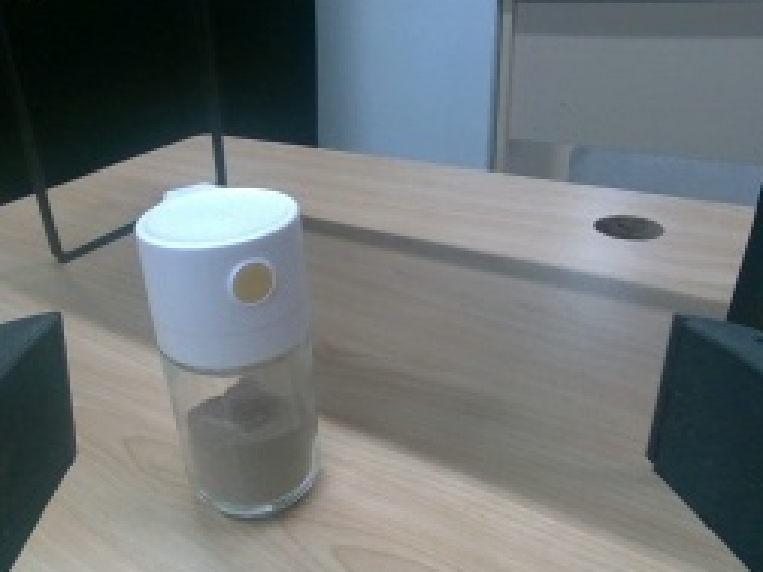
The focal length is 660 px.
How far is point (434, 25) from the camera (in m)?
1.73
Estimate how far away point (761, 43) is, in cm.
143.4
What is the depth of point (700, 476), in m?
0.09
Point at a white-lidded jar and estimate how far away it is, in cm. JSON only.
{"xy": [219, 234], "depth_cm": 29.0}
